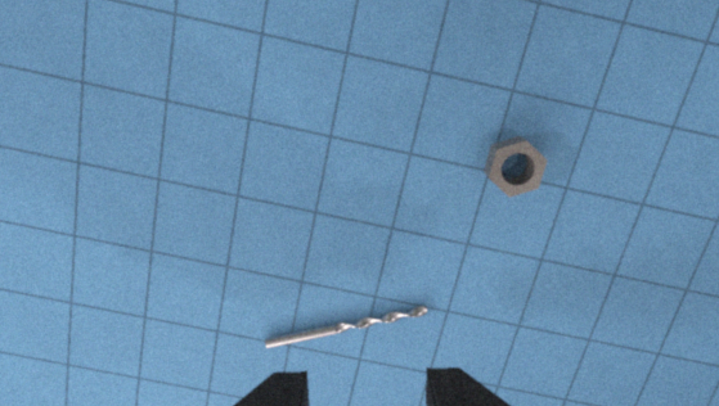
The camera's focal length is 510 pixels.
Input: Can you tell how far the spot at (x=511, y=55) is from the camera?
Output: around 15.3 cm
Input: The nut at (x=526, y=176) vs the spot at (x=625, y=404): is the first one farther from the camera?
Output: no
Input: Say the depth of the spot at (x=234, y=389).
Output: around 19.3 cm
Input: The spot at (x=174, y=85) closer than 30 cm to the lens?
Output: yes
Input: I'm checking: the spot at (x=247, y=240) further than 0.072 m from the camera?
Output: yes
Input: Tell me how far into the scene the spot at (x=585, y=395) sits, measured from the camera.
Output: around 18.9 cm
